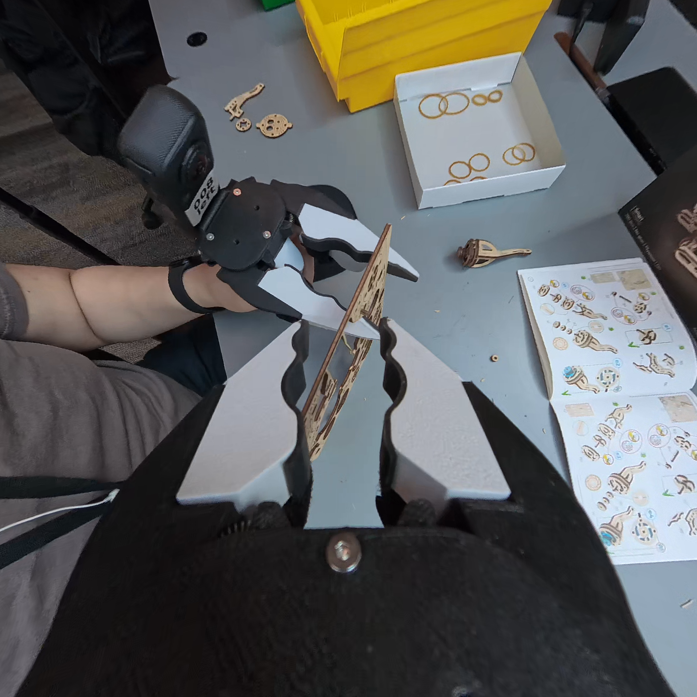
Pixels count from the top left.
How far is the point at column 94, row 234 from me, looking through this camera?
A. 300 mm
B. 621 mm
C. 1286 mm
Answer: C.
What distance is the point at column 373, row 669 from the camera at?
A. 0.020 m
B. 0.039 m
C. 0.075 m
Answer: B.
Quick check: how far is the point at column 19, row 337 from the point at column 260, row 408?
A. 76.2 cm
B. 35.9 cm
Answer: B.
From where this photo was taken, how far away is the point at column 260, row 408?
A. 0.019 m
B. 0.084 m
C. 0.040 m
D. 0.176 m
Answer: B.
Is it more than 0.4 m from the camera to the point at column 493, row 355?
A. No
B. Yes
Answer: A.
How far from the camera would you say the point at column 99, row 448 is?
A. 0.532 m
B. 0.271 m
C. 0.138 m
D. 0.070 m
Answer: B.
